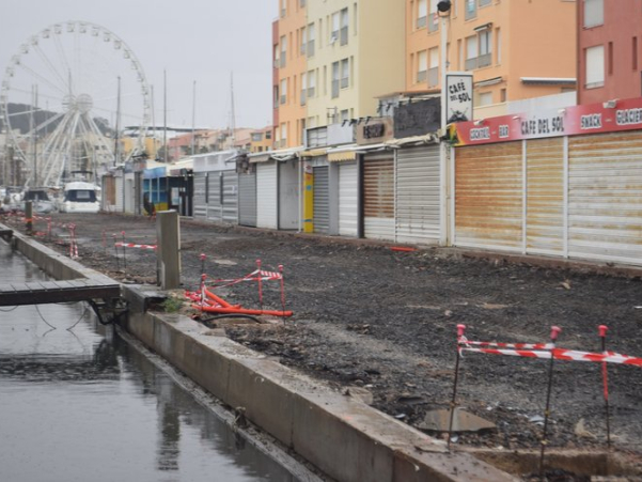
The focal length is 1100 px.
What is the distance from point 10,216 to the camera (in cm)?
7498

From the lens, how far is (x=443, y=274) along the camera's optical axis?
72.2 ft

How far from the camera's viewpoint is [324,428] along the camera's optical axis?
731 centimetres

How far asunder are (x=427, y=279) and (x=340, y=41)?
53.4 m

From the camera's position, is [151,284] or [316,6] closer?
[151,284]

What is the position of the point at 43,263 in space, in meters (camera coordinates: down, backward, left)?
(0.61, -30.05, 7.52)

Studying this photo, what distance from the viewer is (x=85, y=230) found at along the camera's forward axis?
175 ft

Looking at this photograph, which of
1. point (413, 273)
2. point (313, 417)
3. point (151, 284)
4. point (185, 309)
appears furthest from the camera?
point (413, 273)

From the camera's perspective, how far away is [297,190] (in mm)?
46389

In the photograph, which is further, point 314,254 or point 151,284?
point 314,254

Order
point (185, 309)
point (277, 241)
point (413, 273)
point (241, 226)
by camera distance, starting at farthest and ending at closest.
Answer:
point (241, 226) → point (277, 241) → point (413, 273) → point (185, 309)

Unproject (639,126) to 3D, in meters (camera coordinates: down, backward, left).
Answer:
(-2.16, -20.59, -6.00)

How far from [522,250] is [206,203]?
3899cm

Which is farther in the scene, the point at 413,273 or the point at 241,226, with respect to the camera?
the point at 241,226

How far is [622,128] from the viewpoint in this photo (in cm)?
2122

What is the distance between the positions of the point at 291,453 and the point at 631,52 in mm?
37635

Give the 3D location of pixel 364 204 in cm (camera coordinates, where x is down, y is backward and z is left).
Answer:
(-121, -3650, -145)

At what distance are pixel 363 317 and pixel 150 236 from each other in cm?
2963

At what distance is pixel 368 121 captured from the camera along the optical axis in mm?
36846

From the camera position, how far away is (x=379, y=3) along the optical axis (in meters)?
68.7

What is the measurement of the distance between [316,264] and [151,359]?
42.7 feet

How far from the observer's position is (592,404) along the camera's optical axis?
8236 millimetres

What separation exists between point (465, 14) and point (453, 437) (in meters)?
54.7
